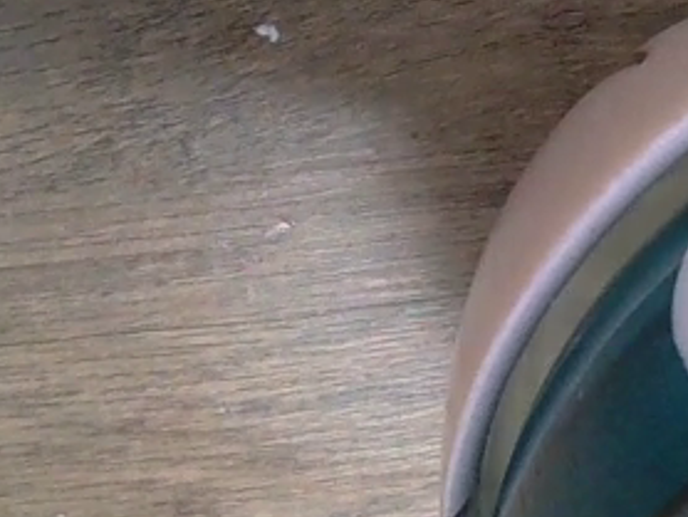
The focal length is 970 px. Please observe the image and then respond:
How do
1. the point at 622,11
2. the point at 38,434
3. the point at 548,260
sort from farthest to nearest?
the point at 38,434, the point at 622,11, the point at 548,260

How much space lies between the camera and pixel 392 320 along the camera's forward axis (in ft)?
0.522

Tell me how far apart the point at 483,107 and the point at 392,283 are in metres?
0.032

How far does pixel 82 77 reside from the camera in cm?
14.1

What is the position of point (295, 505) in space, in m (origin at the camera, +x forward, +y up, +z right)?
(0.176, -0.044, -0.008)

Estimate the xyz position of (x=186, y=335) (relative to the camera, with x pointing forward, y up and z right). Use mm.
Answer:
(160, -12, -24)

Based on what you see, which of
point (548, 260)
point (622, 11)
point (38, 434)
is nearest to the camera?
point (548, 260)

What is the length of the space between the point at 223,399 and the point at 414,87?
61 millimetres

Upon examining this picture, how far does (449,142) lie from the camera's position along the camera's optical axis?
14.6 centimetres

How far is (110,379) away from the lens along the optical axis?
16.3cm

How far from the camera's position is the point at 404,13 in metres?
0.137

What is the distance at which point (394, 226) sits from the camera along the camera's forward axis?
15.2cm

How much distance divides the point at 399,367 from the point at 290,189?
0.036 meters

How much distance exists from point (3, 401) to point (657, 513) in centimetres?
12.7

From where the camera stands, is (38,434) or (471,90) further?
(38,434)

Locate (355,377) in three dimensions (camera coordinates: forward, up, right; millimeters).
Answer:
(164, -20, 2)

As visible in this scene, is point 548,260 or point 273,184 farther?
point 273,184

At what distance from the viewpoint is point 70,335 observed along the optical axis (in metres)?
0.159

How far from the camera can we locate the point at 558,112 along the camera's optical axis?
0.471ft

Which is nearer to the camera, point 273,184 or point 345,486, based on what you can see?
point 273,184

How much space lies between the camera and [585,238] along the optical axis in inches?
3.33

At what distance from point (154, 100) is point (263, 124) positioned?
1.5cm
